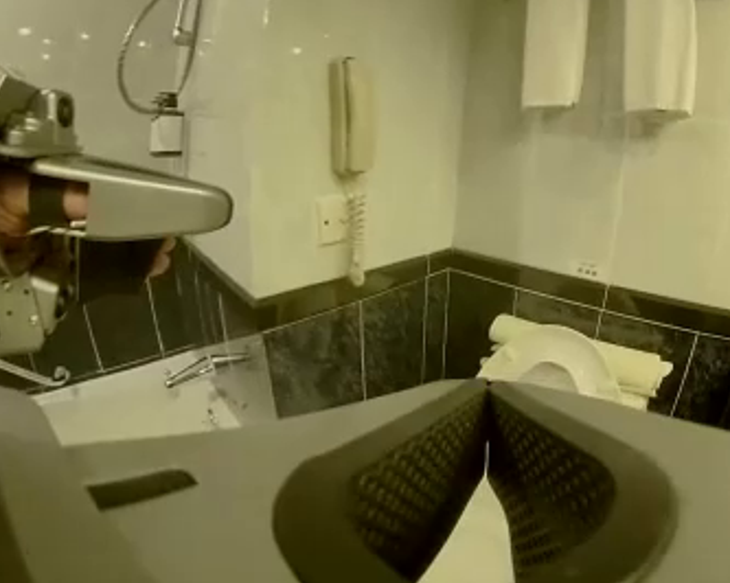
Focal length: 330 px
[INFO] closer to viewer the seat at (x=553, y=356) vs the spot at pixel (x=450, y=334): the seat at (x=553, y=356)
[INFO] depth reading for the spot at pixel (x=535, y=16): 49.2 cm
[INFO] distance camera to the spot at pixel (x=354, y=231): 65.6 cm
